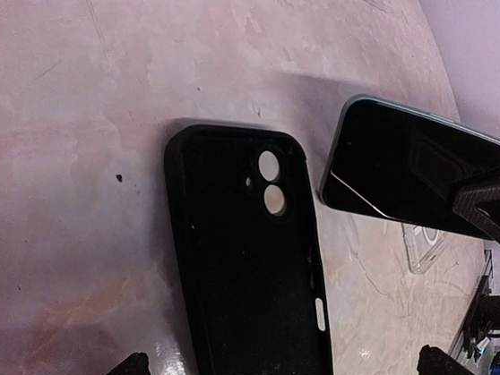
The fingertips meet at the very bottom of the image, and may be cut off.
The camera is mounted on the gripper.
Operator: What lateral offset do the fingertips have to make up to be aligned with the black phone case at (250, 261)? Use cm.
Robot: 1.5 cm left
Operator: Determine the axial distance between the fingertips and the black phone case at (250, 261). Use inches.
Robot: 2.3 in
